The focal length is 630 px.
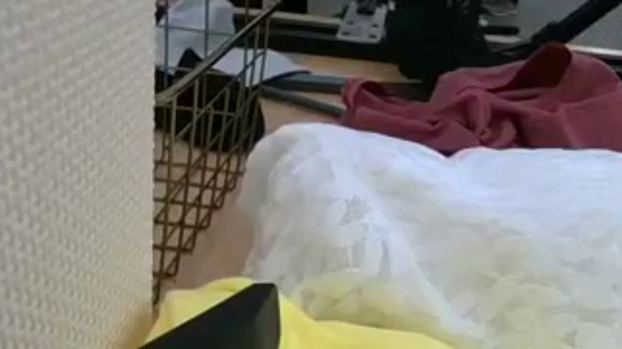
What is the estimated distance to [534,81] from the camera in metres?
0.485

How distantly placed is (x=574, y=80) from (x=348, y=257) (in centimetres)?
28.2

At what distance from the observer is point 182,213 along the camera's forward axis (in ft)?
1.321

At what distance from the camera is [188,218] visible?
1.355 feet

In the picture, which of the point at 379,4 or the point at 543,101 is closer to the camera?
the point at 543,101

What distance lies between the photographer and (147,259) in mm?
247

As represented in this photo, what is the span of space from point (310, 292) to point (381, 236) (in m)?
0.040

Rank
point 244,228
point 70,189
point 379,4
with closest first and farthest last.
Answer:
point 70,189 < point 244,228 < point 379,4

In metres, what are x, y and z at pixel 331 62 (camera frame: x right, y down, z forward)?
(0.025, -0.126, 0.716)

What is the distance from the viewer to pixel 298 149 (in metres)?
0.330

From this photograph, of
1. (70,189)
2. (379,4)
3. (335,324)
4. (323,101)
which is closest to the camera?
(70,189)

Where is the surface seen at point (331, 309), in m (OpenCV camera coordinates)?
(0.009, 0.058, 0.266)

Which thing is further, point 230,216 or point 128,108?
point 230,216

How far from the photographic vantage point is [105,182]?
0.192 m

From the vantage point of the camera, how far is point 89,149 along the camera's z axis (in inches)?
6.99

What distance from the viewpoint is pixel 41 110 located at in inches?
5.86

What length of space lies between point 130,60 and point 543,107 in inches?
13.47

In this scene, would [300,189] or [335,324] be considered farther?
[300,189]

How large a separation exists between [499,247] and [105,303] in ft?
0.523

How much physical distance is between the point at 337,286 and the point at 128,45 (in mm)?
131

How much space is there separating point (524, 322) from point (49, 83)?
203 mm

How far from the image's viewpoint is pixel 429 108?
42.2 cm

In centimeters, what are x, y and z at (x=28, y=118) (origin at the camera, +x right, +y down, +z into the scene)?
(-6.0, -1.2, 14.4)
